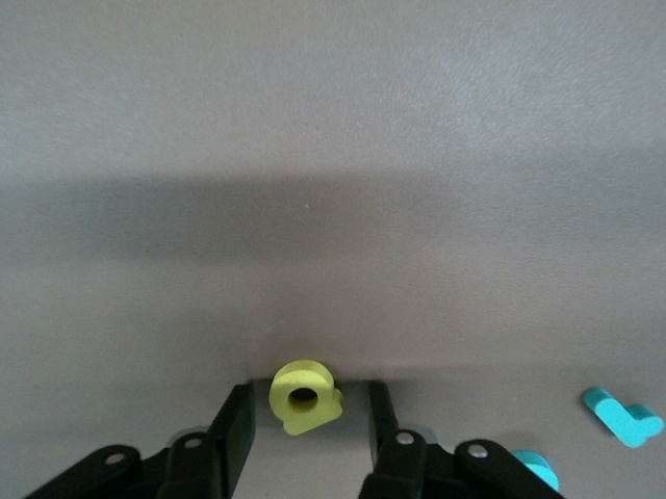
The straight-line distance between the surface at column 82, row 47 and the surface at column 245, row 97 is 0.053 m.
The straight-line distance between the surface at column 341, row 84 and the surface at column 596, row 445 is 0.166 m.
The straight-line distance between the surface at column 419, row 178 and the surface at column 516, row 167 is 0.032 m.
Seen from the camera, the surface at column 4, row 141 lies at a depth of 0.134 m.
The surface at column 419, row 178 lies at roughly 0.134 m from the camera.
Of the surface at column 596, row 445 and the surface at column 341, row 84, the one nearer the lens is the surface at column 341, row 84.
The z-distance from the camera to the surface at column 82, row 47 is 0.127 m.
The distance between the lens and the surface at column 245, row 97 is 0.129 m.
